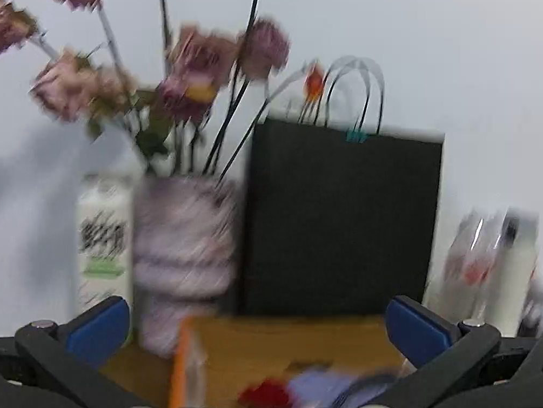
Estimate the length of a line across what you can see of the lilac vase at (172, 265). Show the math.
Real size ≈ 13.0 cm
Edges: (134, 265), (234, 267)
Size in pixels = √((234 − 134)² + (267 − 265)²) = 100 px
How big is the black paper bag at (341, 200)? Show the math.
Real size ≈ 24.8 cm
Edges: (329, 315), (349, 130)
Size in pixels = √((349 − 329)² + (315 − 130)²) = 186 px
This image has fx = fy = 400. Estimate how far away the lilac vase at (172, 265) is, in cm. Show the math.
Depth = focal length × real size ÷ size in pixels = 400 × 13.0 ÷ 100 = 52.0 cm
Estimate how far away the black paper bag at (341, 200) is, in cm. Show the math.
Depth = focal length × real size ÷ size in pixels = 400 × 24.8 ÷ 186 = 53.3 cm
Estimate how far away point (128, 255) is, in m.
0.51
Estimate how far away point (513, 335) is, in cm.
52.4
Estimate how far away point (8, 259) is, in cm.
57.9
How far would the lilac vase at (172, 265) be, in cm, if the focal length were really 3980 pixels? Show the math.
Depth = focal length × real size ÷ size in pixels = 3980 × 13.0 ÷ 100 = 517.4 cm
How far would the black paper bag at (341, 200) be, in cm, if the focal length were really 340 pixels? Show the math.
Depth = focal length × real size ÷ size in pixels = 340 × 24.8 ÷ 186 = 45.3 cm
